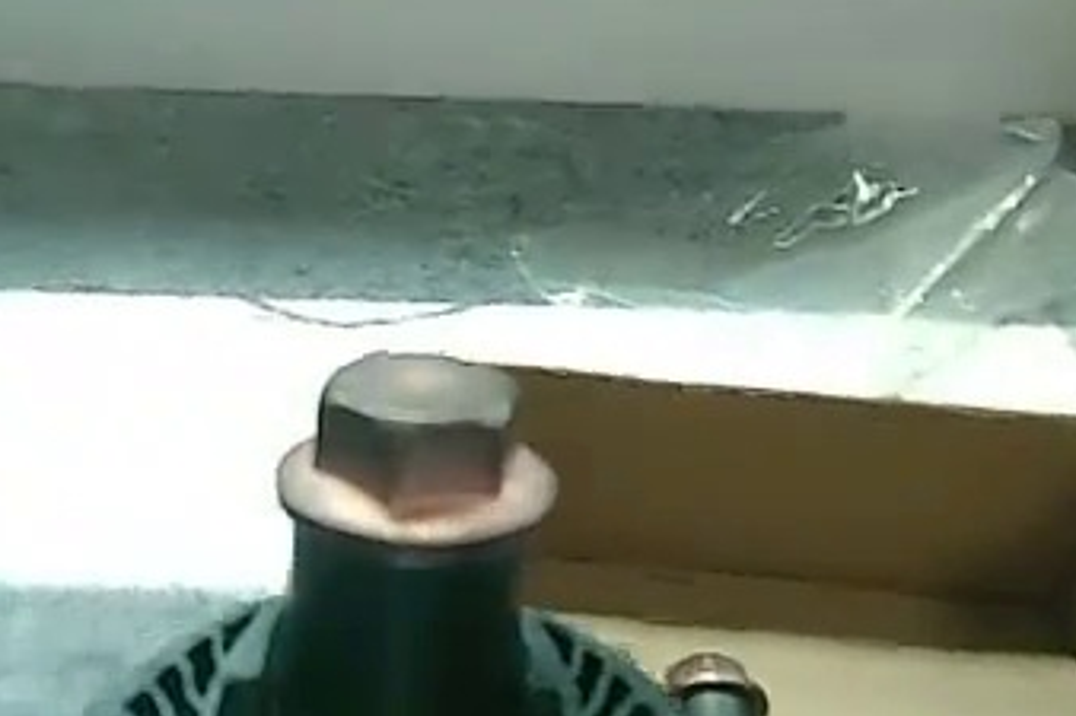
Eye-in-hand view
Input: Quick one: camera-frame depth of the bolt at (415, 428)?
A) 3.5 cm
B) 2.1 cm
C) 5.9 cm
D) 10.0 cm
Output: D
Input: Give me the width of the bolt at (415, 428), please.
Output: 1.4 cm
